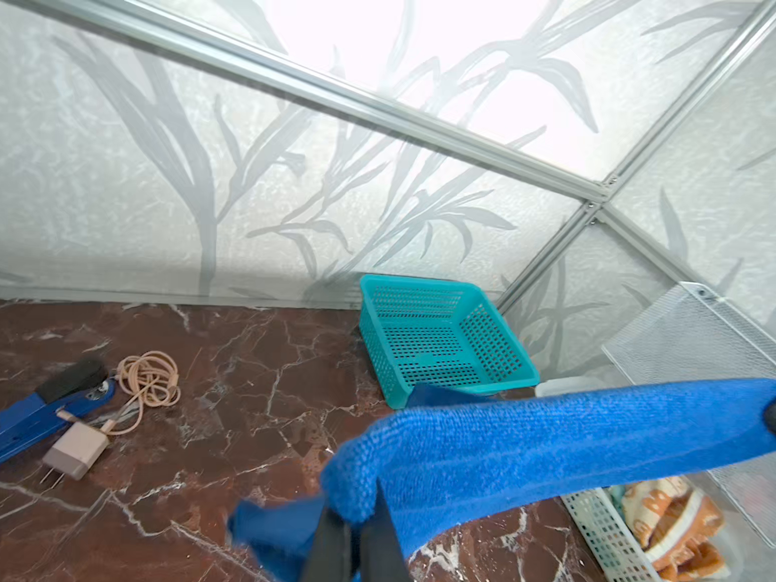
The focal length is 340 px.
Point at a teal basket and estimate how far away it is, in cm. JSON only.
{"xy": [436, 332], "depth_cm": 81.6}
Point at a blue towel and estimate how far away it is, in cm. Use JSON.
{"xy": [472, 460], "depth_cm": 10.9}
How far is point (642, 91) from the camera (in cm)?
63.3
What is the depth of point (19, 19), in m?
0.331
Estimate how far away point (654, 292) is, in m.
0.712
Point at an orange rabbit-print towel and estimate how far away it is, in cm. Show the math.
Position in the image: (673, 518)
Edge pixels: (635, 537), (723, 522)
Size in pixels = √((723 − 635)² + (537 − 522)²) = 89 px
True size ≈ 14.9 cm
Distance from the camera = focal length × true size / size in pixels = 340 × 14.9 / 89 = 56.9 cm
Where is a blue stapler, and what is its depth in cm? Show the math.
Position in the image: (78, 391)
Edge pixels: (18, 401), (41, 440)
Size in pixels = √((41 − 18)² + (440 − 401)²) = 45 px
True size ≈ 5.2 cm
Distance from the camera = focal length × true size / size in pixels = 340 × 5.2 / 45 = 39.3 cm
